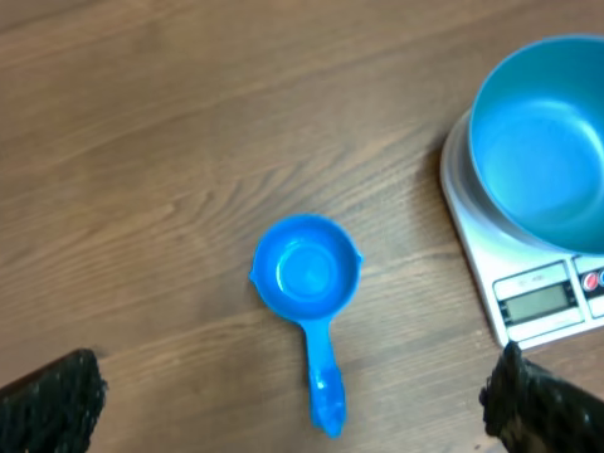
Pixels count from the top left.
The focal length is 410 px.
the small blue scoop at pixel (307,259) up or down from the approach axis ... down
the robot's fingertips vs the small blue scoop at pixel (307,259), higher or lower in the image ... lower
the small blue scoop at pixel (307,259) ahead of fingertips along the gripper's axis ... 10.0 in
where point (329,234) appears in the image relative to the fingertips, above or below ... above
